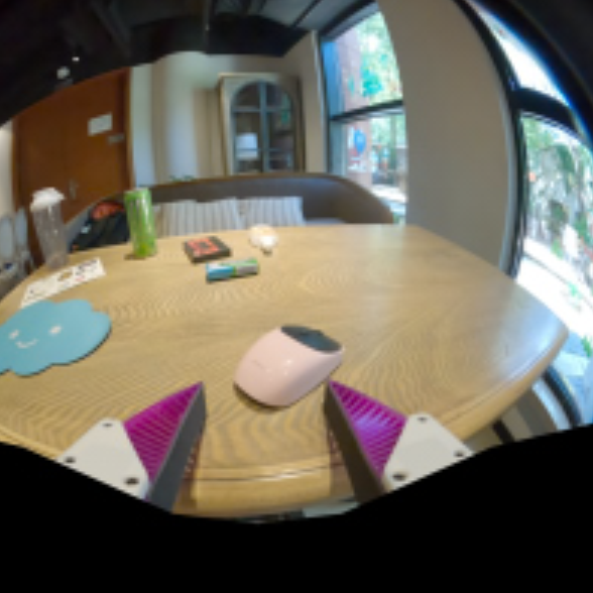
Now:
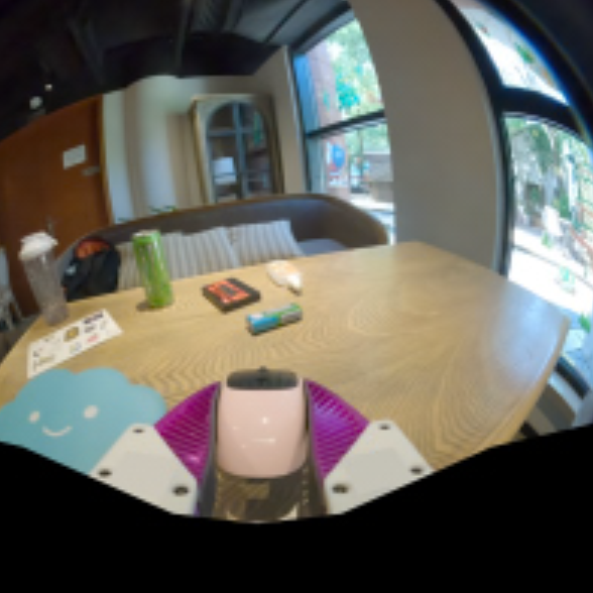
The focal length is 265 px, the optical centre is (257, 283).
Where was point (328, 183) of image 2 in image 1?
[348, 167]
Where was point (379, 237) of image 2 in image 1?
[384, 221]
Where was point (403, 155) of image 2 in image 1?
[420, 147]
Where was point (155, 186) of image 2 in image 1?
[178, 156]
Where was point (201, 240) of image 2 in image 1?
[211, 208]
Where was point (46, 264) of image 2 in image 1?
[52, 216]
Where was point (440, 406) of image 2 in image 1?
[361, 374]
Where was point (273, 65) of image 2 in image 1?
[302, 48]
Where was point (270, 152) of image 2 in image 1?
[294, 132]
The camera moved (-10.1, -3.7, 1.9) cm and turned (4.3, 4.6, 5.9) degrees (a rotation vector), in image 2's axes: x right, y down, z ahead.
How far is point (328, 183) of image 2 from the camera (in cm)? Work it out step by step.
Same point in image 1: (348, 167)
Lens distortion: too large to triangulate
Depth ~ 221.2 cm
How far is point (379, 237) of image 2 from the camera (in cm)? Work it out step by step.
Same point in image 1: (384, 221)
Lens distortion: too large to triangulate
Depth ~ 115.8 cm
